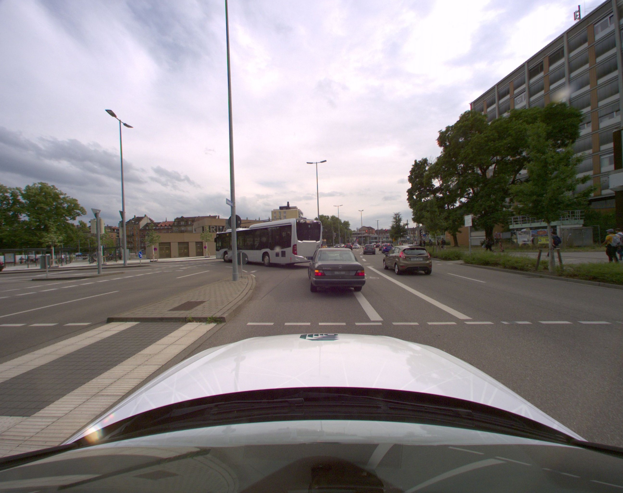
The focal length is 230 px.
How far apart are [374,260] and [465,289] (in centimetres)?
1401

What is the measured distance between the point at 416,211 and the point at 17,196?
99918 mm

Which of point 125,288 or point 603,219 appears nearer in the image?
point 125,288

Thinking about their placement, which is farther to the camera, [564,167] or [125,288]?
[564,167]

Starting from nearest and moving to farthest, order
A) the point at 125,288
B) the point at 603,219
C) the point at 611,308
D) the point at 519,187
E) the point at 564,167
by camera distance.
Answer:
1. the point at 611,308
2. the point at 125,288
3. the point at 564,167
4. the point at 519,187
5. the point at 603,219

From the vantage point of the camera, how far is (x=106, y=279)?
1161 cm

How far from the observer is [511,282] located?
8.74 meters

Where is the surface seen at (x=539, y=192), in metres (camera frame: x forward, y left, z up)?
(10.30, -9.89, 2.30)

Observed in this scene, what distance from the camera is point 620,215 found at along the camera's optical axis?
2156cm

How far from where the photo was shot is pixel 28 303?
6.64 metres

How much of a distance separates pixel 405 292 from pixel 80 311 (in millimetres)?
8594

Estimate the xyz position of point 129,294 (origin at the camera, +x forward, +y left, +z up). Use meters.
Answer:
(7.50, 5.99, -1.56)

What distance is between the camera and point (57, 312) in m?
5.67

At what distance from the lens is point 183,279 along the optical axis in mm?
11199

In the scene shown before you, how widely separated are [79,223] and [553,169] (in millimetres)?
97553

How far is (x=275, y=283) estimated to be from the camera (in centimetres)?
938

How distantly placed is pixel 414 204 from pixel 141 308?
4202cm

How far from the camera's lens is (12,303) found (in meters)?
6.76

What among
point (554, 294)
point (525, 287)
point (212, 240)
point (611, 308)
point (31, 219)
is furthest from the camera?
point (31, 219)

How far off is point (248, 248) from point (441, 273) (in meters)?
13.9

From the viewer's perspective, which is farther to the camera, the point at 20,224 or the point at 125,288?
the point at 20,224

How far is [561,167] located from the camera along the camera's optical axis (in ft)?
31.4

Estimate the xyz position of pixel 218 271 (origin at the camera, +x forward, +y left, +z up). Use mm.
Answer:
(13922, 5802, -1571)
